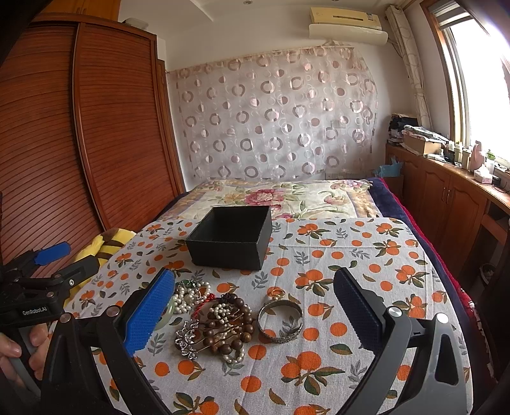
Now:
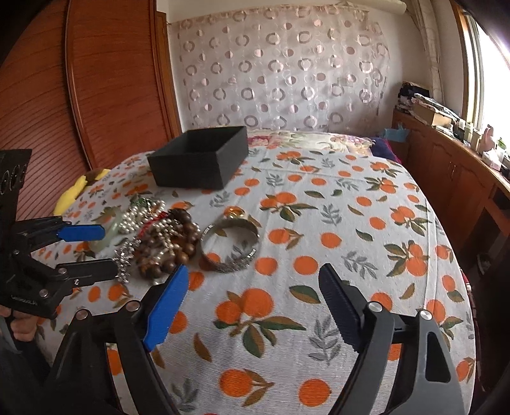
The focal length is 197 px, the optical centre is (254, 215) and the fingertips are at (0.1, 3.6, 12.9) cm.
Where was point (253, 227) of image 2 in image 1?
[295, 305]
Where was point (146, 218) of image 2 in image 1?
[197, 301]
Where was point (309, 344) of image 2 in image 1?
[348, 380]
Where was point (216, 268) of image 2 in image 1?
[274, 341]
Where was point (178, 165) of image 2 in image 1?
[218, 251]
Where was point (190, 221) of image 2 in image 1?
[243, 304]
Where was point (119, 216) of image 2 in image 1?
[171, 299]
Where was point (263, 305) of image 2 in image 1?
[314, 361]
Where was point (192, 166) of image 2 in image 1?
[232, 253]
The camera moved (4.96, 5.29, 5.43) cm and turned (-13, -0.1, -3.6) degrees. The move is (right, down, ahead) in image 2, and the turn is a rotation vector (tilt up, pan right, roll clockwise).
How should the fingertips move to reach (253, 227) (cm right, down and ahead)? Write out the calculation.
In image 1: (295, 305)
Lens distortion: too large to triangulate
Estimated depth ≈ 20.0 cm
Right of the camera = (x − centre x) × depth ÷ focal length = (253 − 254) × 20.0 ÷ 197 = -0.1 cm
Down from the camera = (y − centre y) × depth ÷ focal length = (227 − 215) × 20.0 ÷ 197 = 1.2 cm
Offset = (right, down, depth) − fingertips = (-0.1, 1.2, 20.0) − (0.1, 3.6, 12.9) = (-0.2, -2.4, 7.1) cm
Between the fingers? no
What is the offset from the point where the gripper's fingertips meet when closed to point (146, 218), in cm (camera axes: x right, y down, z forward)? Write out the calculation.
In image 1: (197, 301)
Lens distortion: too large to triangulate
Estimated depth ≈ 22.3 cm
Right of the camera ≈ -13.7 cm
Down from the camera ≈ 0.4 cm
Offset = (right, down, depth) − fingertips = (-13.7, 0.4, 22.3) − (0.1, 3.6, 12.9) = (-13.8, -3.2, 9.4) cm
Between the fingers? no
